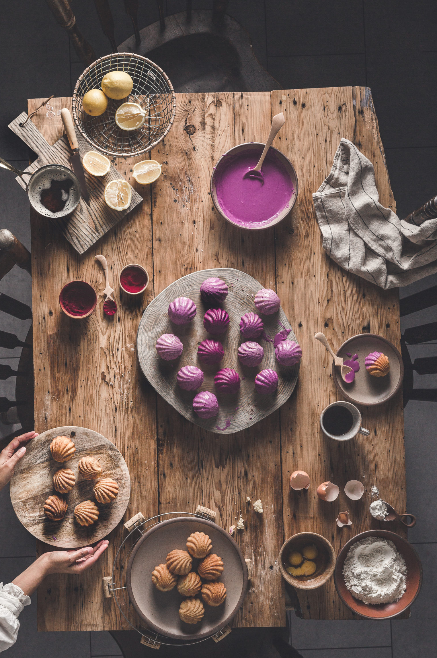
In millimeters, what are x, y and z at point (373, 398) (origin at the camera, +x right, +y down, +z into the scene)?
(786, 354, 2437)

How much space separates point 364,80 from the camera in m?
3.35

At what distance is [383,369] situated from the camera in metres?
2.38

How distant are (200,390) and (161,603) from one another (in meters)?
1.03

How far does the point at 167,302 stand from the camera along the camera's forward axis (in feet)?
7.78

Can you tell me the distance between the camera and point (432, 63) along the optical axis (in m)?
3.35

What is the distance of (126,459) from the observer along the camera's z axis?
94.3 inches

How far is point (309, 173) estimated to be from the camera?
8.11ft

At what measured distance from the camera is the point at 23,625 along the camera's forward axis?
3.18 meters

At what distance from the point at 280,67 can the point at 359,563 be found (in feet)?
10.3

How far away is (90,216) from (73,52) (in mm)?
1667

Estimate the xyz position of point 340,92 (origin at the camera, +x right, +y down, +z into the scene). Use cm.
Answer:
(63, -121, 246)

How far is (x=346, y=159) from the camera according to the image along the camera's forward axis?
2434mm

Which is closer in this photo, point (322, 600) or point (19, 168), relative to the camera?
point (322, 600)

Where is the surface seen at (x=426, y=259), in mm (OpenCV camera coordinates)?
(1041, -347, 2414)

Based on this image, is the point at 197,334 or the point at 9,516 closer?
the point at 197,334

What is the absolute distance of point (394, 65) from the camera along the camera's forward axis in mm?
3350

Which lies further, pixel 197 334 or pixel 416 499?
pixel 416 499

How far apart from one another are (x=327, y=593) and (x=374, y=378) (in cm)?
109

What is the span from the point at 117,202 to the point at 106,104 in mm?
482

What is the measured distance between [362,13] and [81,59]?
6.84ft
